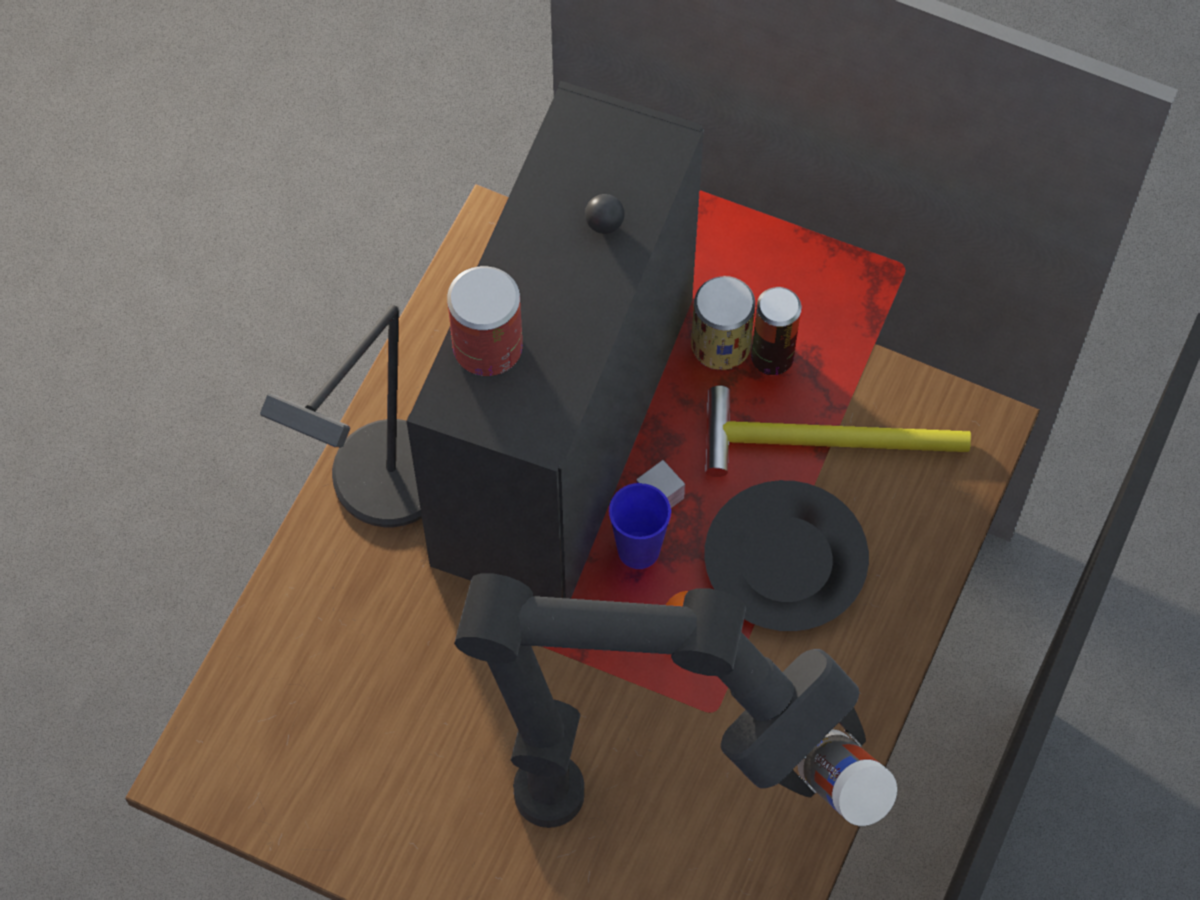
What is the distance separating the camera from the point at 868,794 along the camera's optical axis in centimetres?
244.0

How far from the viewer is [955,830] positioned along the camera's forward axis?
3709 millimetres

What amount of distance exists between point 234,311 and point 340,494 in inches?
48.45

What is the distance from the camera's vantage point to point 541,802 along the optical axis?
2749 millimetres

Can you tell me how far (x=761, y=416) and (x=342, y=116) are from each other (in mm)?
1518

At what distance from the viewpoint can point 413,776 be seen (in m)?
2.805

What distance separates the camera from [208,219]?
4.179 meters

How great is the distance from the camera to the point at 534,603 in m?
2.336

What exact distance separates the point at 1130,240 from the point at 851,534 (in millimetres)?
1448

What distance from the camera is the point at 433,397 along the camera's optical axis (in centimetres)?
258.2

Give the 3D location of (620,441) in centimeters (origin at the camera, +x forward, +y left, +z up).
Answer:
(287.7, -2.4, 1.0)

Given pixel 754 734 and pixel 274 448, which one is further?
pixel 274 448

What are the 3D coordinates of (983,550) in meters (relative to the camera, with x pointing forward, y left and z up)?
(3.909, -0.609, -0.160)

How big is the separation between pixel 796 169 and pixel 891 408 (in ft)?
1.381

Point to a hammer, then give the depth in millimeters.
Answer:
[812,435], 2966 millimeters

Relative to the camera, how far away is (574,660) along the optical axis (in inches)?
112.83

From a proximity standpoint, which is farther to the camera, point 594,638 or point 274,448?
point 274,448

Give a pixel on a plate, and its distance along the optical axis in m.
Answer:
(787, 554), 2.919 m
